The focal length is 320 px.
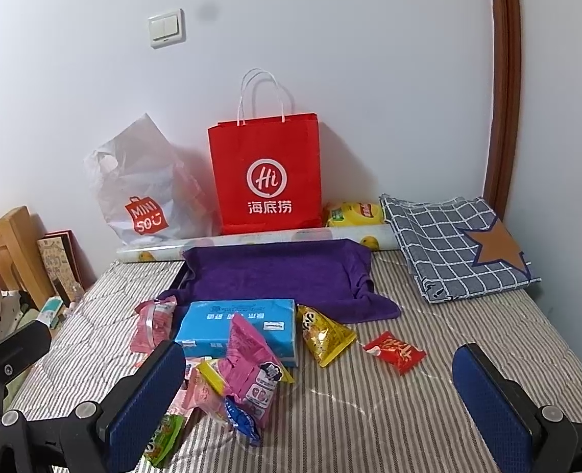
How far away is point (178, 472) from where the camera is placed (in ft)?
0.824

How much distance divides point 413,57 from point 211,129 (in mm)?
473

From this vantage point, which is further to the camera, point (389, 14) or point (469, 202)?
point (469, 202)

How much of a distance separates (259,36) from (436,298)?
2.094 ft

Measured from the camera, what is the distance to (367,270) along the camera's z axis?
561 millimetres

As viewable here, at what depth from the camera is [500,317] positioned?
16.45 inches

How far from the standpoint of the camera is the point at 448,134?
2.213 ft

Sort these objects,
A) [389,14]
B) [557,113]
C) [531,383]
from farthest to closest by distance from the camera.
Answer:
[389,14] → [557,113] → [531,383]

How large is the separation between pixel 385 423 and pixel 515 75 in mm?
765

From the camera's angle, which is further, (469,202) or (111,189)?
(469,202)

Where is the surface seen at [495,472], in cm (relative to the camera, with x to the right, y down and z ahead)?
(20.9, 24.5, 20.4)

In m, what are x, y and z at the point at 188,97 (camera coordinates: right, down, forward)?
(-0.246, -0.326, 0.663)

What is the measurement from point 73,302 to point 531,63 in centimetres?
142.7

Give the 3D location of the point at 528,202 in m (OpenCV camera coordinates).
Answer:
(0.550, -0.089, 0.578)

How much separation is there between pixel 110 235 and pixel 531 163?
1150 mm

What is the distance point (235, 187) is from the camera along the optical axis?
0.661 metres

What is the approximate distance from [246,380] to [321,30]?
26.38 inches

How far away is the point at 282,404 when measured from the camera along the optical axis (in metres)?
0.334

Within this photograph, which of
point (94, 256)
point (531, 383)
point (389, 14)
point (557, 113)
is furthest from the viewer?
point (94, 256)

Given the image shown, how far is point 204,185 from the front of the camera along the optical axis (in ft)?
2.523

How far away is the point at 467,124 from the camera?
2.153ft

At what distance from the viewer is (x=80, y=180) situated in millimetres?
766

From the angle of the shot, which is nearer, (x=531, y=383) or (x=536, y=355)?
(x=531, y=383)
